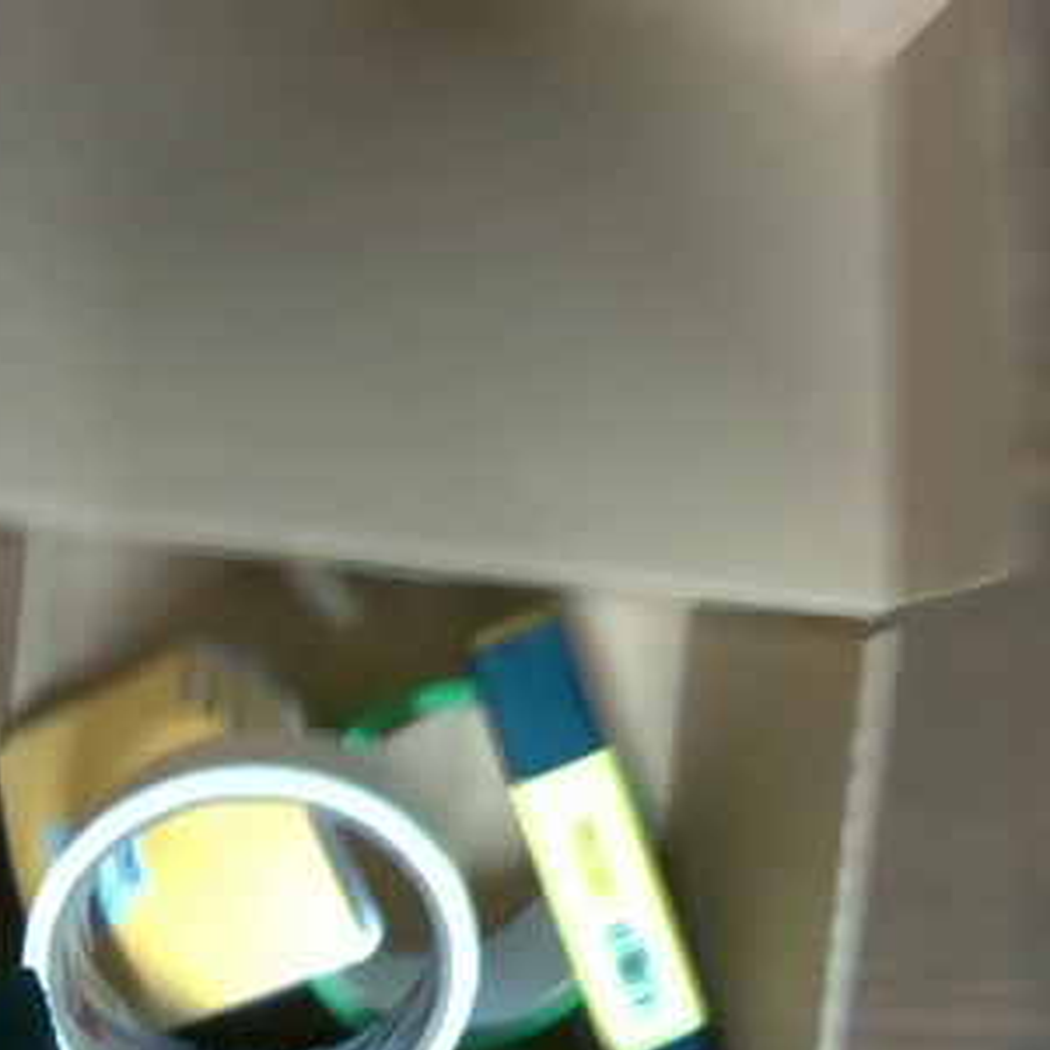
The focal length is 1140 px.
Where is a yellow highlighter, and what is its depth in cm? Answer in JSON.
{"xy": [572, 803], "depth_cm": 25.1}
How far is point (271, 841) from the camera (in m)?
0.203
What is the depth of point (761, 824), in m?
0.281
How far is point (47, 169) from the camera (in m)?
0.189
